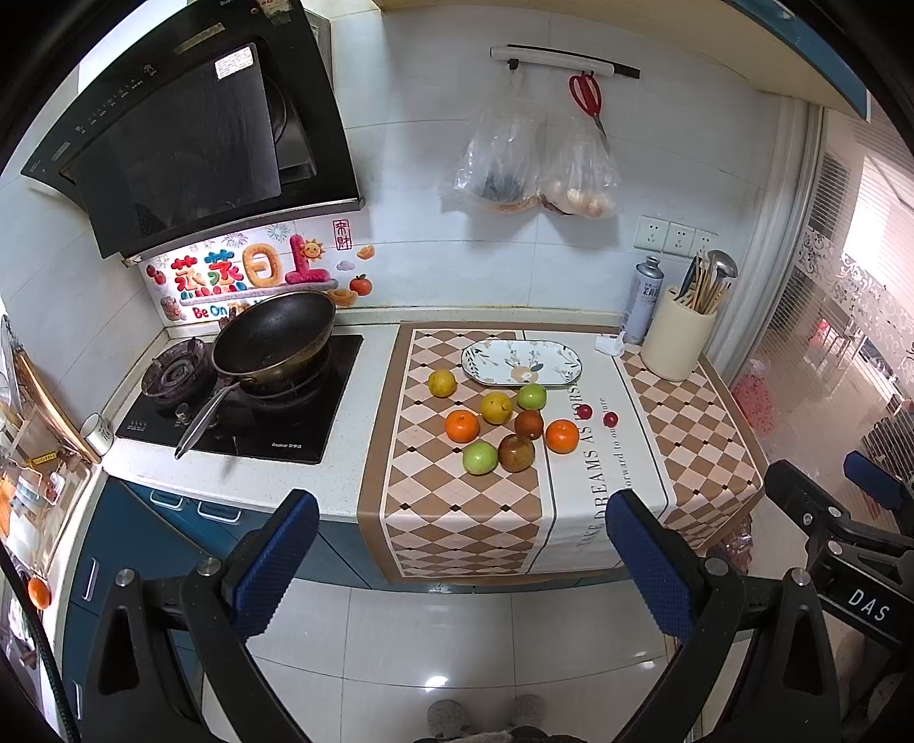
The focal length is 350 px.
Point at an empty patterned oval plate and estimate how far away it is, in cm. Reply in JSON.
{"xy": [521, 362], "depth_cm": 81.2}
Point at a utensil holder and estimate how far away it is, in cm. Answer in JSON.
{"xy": [677, 343], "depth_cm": 70.6}
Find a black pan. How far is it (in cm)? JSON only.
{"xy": [275, 343], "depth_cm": 76.9}
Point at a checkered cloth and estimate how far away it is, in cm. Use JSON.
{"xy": [457, 515], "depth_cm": 54.5}
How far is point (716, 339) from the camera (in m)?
0.836
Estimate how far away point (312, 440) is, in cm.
64.6
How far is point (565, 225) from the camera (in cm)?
75.0
